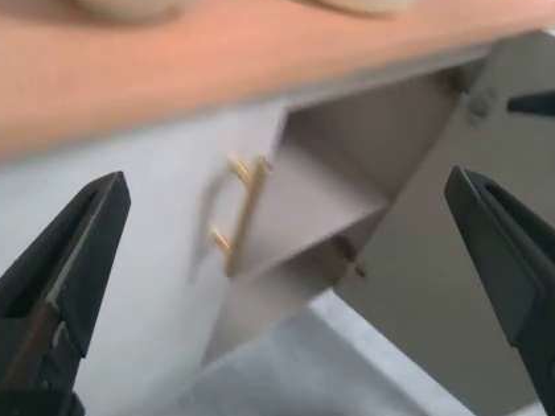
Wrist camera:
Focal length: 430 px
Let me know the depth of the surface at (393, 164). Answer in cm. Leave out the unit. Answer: 75.7
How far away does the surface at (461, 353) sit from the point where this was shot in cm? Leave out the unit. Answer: 82.9
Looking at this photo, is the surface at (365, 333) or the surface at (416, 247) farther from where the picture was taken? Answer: surface at (365, 333)
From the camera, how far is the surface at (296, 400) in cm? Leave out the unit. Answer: 99.6
